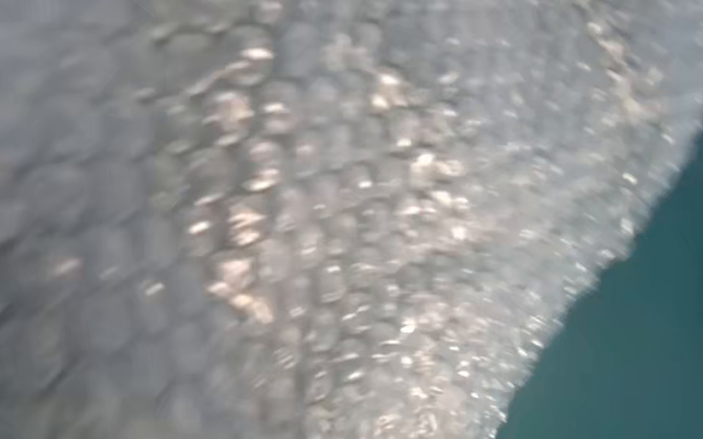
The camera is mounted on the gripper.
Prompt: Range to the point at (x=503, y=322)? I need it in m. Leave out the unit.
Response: 0.133

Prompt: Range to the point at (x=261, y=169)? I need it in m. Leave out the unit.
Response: 0.086

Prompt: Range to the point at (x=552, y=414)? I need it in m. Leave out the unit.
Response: 0.183

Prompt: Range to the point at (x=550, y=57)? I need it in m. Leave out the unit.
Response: 0.139

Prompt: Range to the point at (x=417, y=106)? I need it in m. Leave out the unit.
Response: 0.109

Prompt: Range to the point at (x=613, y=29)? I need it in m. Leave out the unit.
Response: 0.160

